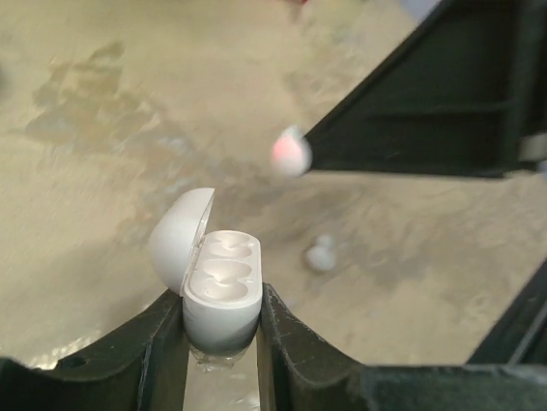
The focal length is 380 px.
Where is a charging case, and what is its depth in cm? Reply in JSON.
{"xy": [213, 270], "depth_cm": 12.1}
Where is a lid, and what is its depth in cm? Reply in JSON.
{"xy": [178, 232], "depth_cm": 10.7}
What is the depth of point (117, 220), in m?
0.214
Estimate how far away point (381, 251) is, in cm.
30.3
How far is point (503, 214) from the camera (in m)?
0.428
